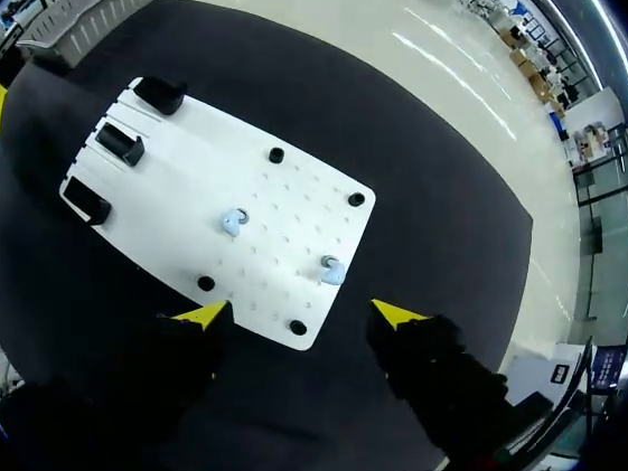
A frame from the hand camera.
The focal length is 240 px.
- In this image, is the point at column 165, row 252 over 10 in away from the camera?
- no
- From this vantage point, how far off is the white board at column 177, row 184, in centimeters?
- around 17.2 cm
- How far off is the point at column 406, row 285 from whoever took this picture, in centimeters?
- around 22.1 cm
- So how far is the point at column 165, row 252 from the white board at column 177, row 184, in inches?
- around 2.3 in
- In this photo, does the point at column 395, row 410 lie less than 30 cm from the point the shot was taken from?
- yes
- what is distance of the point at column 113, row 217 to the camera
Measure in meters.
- around 0.152 m
